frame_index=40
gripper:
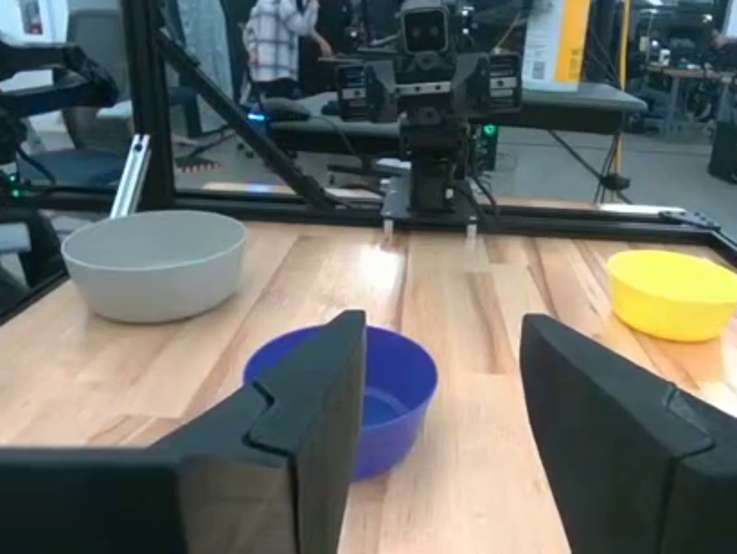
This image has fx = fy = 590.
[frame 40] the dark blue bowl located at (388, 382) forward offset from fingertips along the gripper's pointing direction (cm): 25
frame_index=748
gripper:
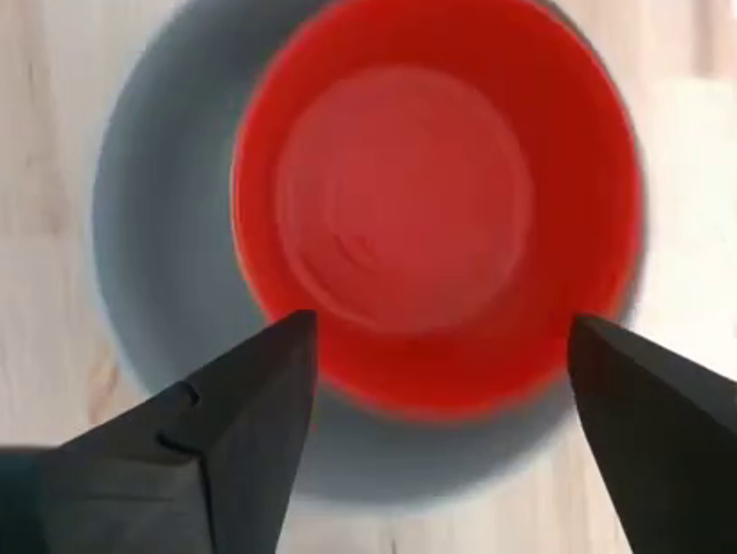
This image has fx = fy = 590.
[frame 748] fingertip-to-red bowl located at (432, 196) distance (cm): 8
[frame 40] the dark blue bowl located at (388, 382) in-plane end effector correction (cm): left: 2 and down: 18
